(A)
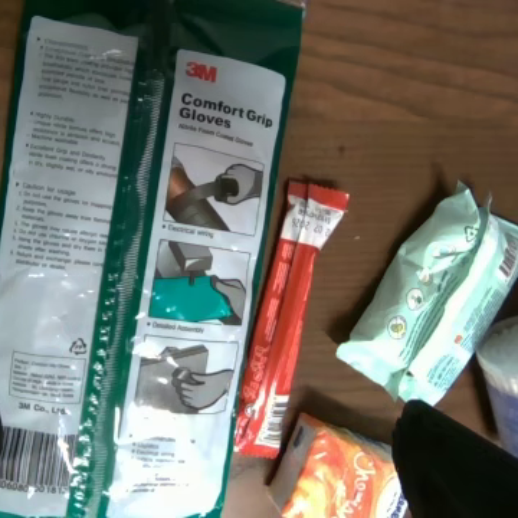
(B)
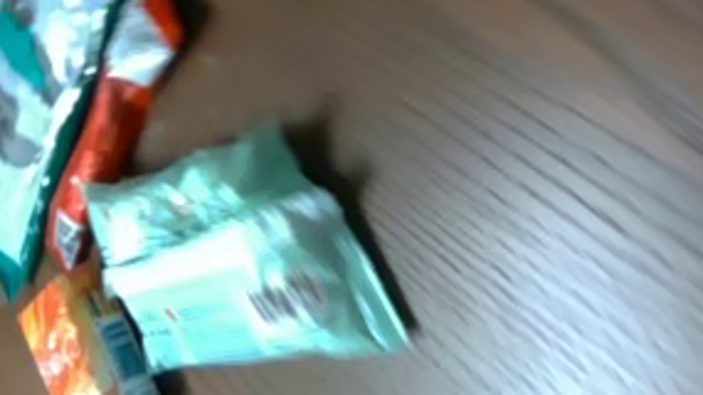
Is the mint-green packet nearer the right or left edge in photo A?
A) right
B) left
A
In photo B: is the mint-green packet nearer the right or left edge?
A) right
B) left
B
